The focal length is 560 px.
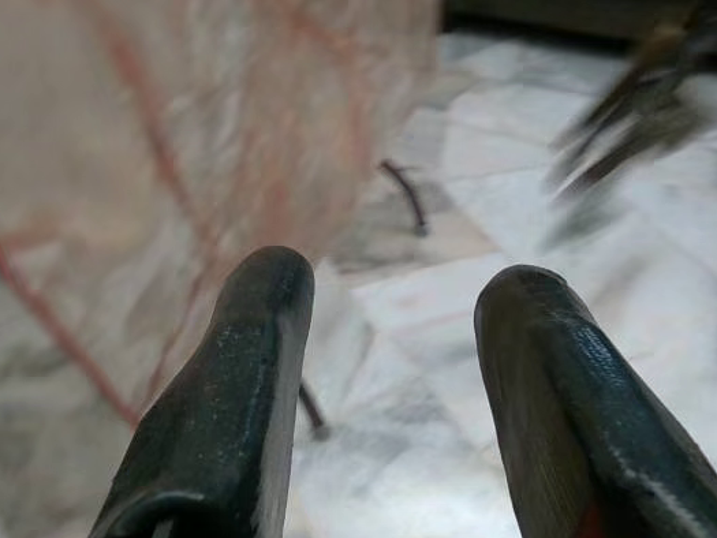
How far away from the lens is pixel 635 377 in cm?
6.8

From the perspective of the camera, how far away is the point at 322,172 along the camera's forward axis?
65.3 centimetres

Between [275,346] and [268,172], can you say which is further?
[268,172]

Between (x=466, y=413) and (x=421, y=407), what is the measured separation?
0.068 m

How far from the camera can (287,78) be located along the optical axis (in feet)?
1.711

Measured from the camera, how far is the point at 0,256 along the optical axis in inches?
11.89

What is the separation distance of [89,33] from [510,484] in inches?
13.31

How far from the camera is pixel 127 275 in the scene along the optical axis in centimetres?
39.7

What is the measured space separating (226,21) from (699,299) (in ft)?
2.922

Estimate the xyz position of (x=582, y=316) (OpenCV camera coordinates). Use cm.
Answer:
(3.2, 0.7, 8.0)

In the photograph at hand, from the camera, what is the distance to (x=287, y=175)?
0.573 metres

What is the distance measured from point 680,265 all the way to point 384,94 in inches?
24.49

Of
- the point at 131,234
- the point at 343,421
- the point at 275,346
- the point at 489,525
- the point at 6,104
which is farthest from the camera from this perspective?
the point at 343,421

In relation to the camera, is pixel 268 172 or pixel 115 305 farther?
pixel 268 172

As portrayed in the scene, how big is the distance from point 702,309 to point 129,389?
90.6 centimetres

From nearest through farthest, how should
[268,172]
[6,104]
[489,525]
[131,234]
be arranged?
[6,104]
[131,234]
[268,172]
[489,525]

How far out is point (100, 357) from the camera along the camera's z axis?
394mm

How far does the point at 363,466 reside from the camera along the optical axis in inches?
31.33

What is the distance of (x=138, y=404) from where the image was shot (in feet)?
1.477

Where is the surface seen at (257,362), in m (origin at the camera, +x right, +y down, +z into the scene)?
(-0.012, 0.011, 0.065)

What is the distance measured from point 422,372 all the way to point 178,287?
1.693 ft

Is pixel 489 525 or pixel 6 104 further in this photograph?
pixel 489 525

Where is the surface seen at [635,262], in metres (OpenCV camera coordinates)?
(0.497, -0.011, 0.993)
